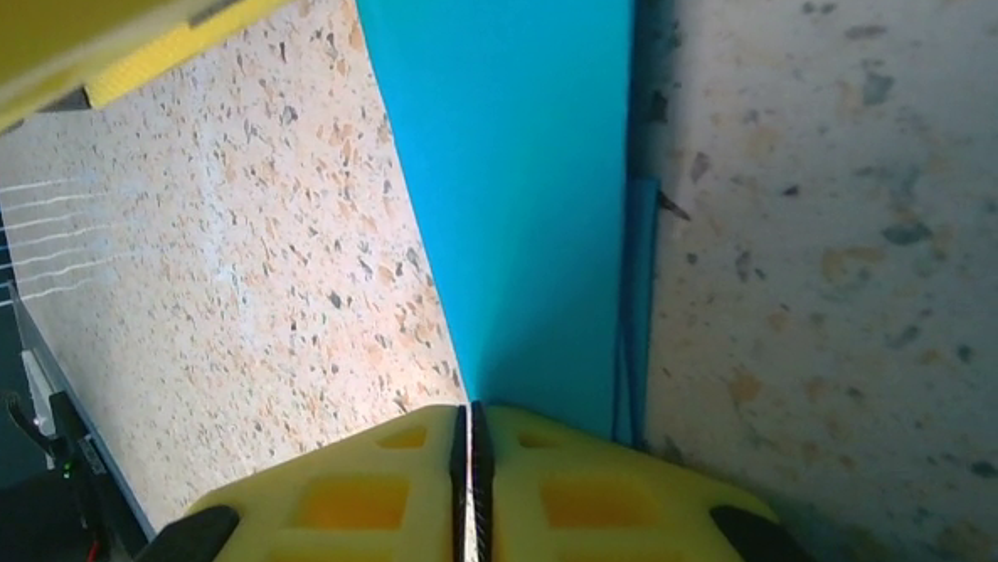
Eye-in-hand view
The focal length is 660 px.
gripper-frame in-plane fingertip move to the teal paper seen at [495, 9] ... 0.1 inches right; 2.3 inches up.
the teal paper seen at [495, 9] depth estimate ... 3.0 inches.
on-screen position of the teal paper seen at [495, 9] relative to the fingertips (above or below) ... Above.
